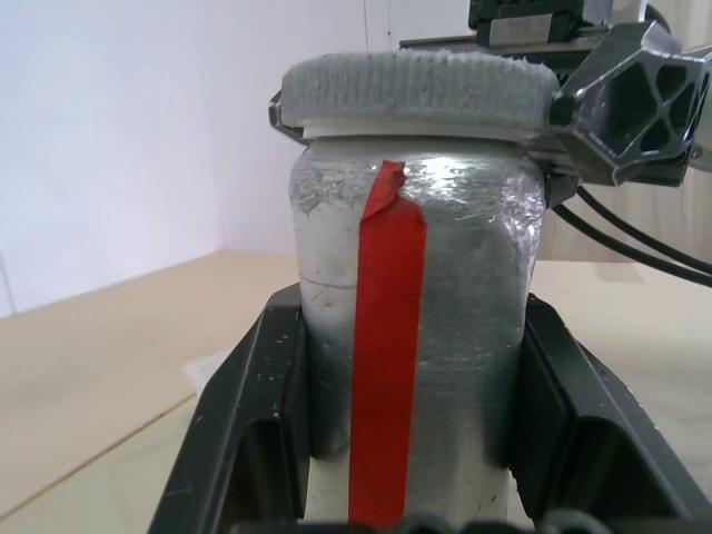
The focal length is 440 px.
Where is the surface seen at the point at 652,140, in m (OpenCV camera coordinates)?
(0.052, -0.022, 0.075)

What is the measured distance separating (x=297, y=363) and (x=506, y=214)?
0.123ft

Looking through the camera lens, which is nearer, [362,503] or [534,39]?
[362,503]

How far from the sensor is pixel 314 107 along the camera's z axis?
0.064 m

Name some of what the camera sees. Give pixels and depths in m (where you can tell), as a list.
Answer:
- smooth red tape strip [386,368]: 0.067 m
- whitish-clear cylindrical jar [414,334]

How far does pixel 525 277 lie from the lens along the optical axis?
6.8 cm

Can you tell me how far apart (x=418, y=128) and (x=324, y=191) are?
1.6cm

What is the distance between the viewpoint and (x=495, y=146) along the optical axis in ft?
0.210

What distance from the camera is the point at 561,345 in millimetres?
69

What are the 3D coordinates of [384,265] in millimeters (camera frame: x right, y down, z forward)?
(4, 0, 63)

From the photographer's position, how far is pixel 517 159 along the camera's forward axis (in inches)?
2.55

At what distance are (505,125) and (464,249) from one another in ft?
0.060

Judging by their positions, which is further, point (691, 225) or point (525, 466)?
point (691, 225)

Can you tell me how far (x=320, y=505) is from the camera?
78mm

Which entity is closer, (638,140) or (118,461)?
(638,140)

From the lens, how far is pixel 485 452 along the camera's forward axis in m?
0.073

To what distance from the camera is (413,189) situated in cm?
6.2

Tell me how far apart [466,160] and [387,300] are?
0.076 feet
